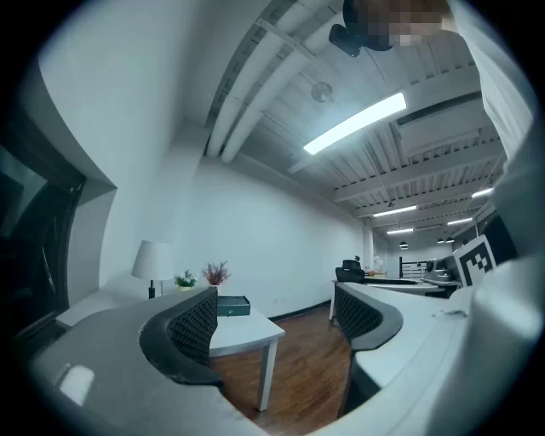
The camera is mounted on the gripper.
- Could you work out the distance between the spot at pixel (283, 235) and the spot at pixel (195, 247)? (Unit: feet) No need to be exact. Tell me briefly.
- It's about 4 feet.
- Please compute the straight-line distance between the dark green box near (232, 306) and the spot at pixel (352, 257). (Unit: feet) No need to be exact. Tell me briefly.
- ~13 feet
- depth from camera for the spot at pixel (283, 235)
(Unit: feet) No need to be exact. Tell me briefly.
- Close to 7 feet.
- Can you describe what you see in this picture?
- I see a fisheye view of an office-like room with my two gripper fingers in front of a white table holding a lamp, small plants and a dark green box, with a wooden floor and ceiling lights beyond.
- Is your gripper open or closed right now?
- My gripper is open, with a wide gap between its two fingers.
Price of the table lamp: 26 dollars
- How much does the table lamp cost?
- The table lamp costs 26 dollars.
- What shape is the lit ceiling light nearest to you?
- A long, thin rectangle
